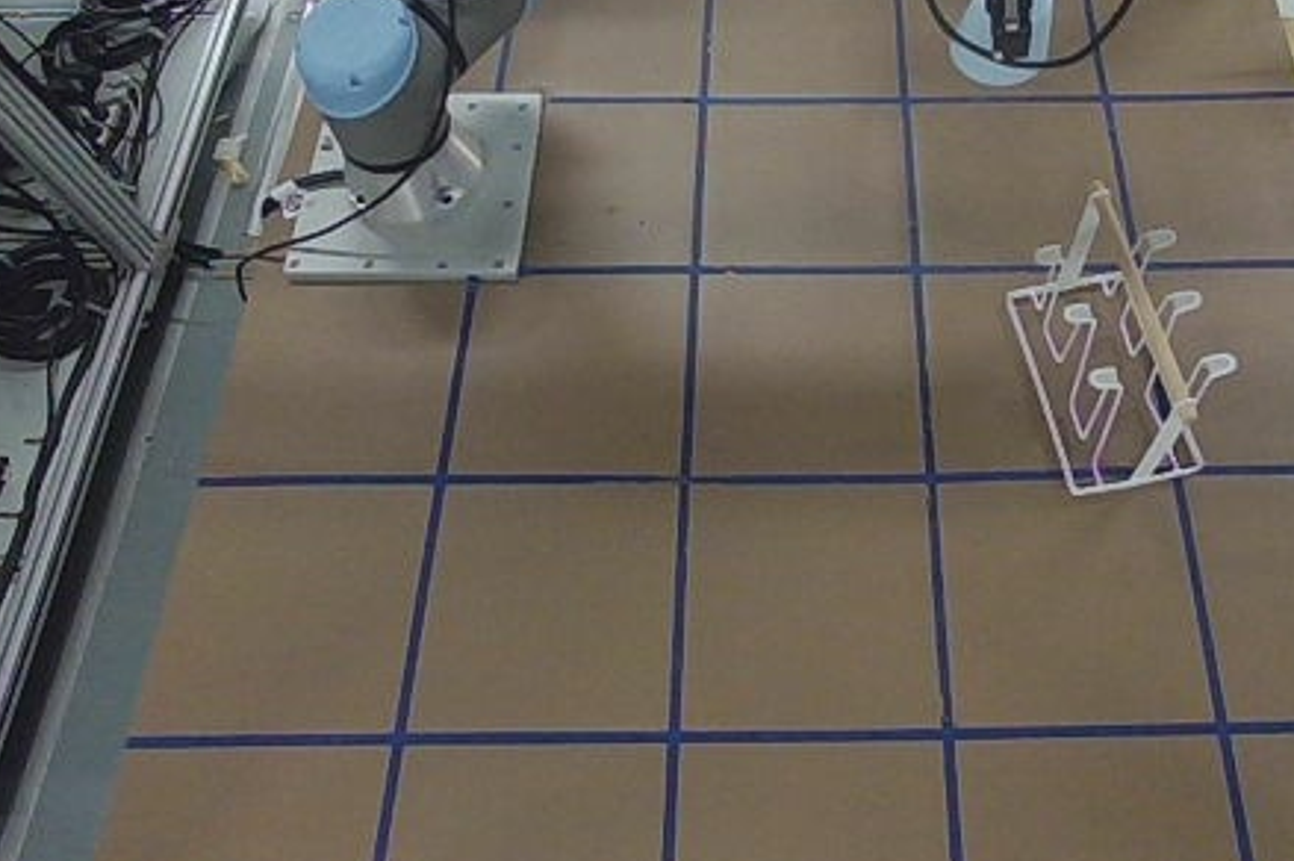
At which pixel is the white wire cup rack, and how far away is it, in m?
(1097, 337), 1.139 m
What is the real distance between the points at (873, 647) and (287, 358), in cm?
66.7
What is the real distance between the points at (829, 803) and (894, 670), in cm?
12.4
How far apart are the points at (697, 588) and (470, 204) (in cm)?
50.1
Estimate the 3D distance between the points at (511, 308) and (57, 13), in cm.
178.2
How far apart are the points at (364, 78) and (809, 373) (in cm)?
51.3
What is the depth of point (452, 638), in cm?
98.7
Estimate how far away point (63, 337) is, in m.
1.871
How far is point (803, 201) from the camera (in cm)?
122.7
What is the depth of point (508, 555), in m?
1.028
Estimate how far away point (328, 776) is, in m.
0.931
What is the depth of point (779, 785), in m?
0.927
